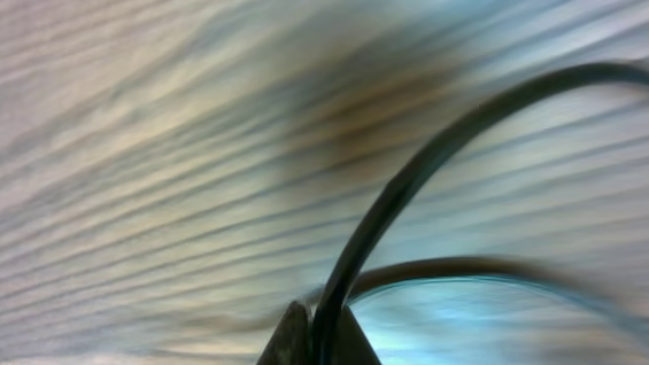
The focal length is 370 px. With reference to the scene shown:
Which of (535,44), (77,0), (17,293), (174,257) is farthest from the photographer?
(17,293)

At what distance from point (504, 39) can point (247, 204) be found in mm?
94

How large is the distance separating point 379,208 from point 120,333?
127 millimetres

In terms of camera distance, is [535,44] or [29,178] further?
[29,178]

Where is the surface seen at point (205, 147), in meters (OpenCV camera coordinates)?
(-0.040, -0.012, 0.127)

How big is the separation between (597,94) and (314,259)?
9.9 centimetres

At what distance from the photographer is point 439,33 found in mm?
103

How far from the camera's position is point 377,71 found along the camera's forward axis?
0.358ft

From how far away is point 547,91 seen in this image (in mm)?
102

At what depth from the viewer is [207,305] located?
147 mm

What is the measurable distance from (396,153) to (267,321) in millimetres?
83

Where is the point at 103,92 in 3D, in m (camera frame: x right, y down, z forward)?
(-0.075, -0.031, 0.128)

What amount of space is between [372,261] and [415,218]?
0.021 metres

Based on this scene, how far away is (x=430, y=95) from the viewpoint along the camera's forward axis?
0.108m

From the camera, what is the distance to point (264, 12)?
0.110 meters

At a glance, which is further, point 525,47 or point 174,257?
point 174,257

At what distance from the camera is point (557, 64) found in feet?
0.328

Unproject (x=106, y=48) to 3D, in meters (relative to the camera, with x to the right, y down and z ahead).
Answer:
(-0.072, -0.044, 0.123)

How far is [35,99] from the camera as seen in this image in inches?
5.26

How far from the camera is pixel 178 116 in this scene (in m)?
0.125

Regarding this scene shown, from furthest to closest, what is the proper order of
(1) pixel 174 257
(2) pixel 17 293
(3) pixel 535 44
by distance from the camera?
(2) pixel 17 293 > (1) pixel 174 257 > (3) pixel 535 44

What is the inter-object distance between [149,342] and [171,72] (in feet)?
0.375

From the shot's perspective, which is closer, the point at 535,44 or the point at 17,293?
the point at 535,44
